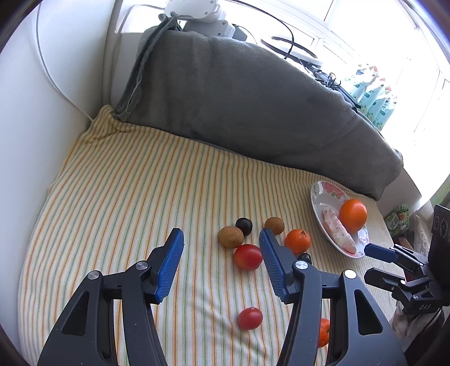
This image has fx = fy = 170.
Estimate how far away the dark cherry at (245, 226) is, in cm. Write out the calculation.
Actual span ≈ 2.4 cm
Edges: (238, 218), (251, 232)
Span in the image = √((251 - 238)² + (232 - 218)²) = 19 px
Distance = focal length × actual span / span in the image = 170 × 2.4 / 19 = 21.5 cm
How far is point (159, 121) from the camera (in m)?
0.269
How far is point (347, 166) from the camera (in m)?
0.353
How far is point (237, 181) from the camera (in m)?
0.276
